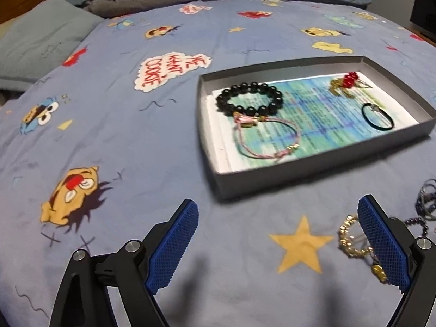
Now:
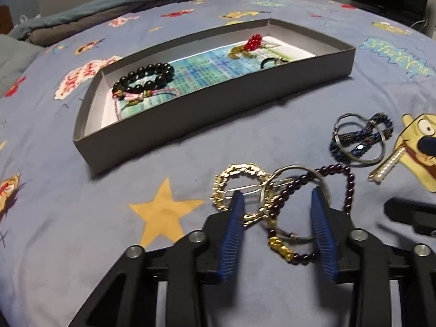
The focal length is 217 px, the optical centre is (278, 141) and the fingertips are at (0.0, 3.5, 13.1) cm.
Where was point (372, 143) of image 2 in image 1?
out of view
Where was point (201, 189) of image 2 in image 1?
[331, 227]
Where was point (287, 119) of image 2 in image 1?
[390, 176]
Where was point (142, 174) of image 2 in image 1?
[280, 209]
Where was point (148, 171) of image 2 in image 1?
[286, 207]
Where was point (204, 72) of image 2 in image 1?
[312, 105]
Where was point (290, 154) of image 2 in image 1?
[391, 206]
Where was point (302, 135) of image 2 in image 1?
[399, 192]
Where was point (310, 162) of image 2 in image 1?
[403, 214]
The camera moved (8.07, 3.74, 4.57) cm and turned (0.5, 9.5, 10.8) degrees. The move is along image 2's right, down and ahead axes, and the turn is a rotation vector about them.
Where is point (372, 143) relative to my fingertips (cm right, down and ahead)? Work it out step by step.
Match in image 1: out of view, so can't triangulate
Depth by eye ≈ 17.1 cm
Right of the camera ≈ 7.9 cm
Down from the camera ≈ 0.2 cm
From the fingertips = (right, down, depth) - fingertips = (7.9, 0.2, 17.1) - (0.0, 3.5, 13.1) = (7.9, -3.3, 4.0) cm
Is that point where the fingertips would close? no
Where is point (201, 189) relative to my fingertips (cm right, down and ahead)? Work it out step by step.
Match in image 1: (331, 227)
Lens distortion: too large to triangulate
Depth by eye ≈ 13.3 cm
Right of the camera ≈ -5.1 cm
Down from the camera ≈ 3.1 cm
From the fingertips = (right, down, depth) - fingertips = (-5.1, 3.1, 13.3) - (0.0, 3.5, 13.1) = (-5.1, -0.4, 0.2) cm
Is that point where the fingertips would close? no
